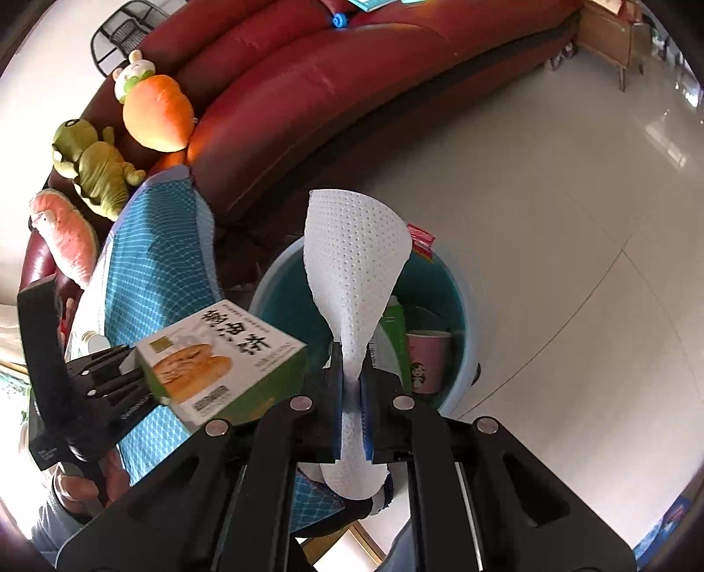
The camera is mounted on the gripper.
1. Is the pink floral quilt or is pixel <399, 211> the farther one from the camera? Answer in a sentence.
The camera can't see the pink floral quilt from here.
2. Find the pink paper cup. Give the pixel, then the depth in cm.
<425, 361>, 34.9 cm
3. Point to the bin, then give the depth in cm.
<458, 299>, 21.3 cm
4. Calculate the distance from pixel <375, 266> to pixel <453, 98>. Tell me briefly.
Close to 77.3 cm.
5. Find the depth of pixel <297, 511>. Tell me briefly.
About 18.7 cm from the camera.
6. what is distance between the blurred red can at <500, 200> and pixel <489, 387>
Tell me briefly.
I can't see the blurred red can here.
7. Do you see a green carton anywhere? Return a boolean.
True
